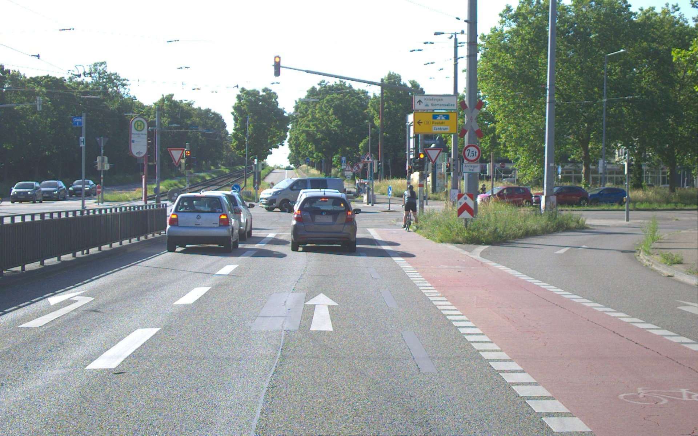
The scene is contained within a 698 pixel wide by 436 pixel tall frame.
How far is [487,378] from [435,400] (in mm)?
1365

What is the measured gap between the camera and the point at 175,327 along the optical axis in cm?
1392

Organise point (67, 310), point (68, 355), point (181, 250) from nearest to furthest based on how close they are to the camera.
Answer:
point (68, 355) → point (67, 310) → point (181, 250)

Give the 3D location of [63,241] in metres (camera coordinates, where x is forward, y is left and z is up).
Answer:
(23.34, 5.30, -0.52)

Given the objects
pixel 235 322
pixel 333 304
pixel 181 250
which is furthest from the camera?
pixel 181 250

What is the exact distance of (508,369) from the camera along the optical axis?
11.1 m

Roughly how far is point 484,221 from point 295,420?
1266 inches

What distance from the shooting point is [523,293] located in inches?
784

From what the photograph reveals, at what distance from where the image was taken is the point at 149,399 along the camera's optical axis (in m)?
9.18

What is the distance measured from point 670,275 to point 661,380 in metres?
15.4

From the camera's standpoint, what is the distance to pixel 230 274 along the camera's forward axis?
75.7ft

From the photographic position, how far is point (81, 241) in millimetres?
24870

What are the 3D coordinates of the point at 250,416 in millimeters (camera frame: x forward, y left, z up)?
(8541, 662, -1382)

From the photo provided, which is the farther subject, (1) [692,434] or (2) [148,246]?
(2) [148,246]

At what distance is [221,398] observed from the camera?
941 cm

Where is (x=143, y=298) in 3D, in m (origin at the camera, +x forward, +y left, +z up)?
(17.74, 2.90, -1.19)

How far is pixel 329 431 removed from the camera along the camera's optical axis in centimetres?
810

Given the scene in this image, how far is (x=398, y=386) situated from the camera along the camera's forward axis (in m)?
9.98

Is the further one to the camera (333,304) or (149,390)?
(333,304)

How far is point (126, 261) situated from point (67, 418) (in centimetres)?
1755

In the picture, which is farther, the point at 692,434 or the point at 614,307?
the point at 614,307

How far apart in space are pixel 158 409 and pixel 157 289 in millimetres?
10503

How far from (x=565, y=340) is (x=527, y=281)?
9.20 meters
